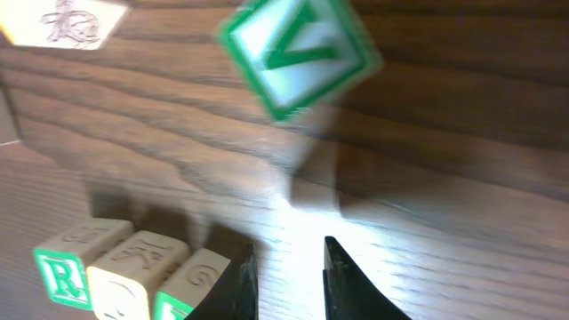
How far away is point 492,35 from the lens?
80mm

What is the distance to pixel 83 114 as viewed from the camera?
0.455 ft

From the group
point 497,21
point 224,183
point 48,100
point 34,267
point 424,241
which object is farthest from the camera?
point 34,267

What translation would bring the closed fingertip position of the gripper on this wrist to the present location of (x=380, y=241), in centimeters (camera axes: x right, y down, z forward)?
(3.7, -0.4, 1.3)

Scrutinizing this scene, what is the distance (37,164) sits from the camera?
0.16m

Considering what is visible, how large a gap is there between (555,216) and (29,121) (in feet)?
0.76

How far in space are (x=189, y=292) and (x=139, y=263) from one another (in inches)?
1.03

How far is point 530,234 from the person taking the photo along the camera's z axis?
9.1 centimetres

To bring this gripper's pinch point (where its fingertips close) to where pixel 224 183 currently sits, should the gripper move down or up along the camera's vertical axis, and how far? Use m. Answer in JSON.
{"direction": "up", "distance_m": 0.024}

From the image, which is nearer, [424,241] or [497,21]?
[497,21]

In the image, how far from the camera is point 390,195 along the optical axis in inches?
4.01

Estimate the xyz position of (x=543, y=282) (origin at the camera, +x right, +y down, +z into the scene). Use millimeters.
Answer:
(86, 40, 94)

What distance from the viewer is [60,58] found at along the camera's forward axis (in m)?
0.13

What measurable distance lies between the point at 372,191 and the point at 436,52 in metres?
0.05

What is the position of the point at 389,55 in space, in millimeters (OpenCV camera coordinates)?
(34, -32, 90)

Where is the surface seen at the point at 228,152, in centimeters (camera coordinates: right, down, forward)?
(-2.2, -0.3, 11.8)

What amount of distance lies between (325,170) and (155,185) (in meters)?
0.08

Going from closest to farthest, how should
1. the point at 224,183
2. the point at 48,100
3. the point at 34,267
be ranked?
1. the point at 224,183
2. the point at 48,100
3. the point at 34,267

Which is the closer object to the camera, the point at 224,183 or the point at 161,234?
the point at 224,183

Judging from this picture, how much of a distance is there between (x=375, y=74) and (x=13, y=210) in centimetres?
22.7

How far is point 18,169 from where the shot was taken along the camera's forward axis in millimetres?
168

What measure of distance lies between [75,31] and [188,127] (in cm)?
5.4

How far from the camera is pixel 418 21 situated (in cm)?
8.5

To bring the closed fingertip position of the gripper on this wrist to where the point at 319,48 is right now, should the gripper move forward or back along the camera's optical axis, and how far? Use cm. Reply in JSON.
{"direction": "back", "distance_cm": 2.8}

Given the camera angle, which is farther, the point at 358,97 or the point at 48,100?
the point at 48,100

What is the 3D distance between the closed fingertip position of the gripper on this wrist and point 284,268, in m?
0.03

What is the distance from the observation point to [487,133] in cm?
8.7
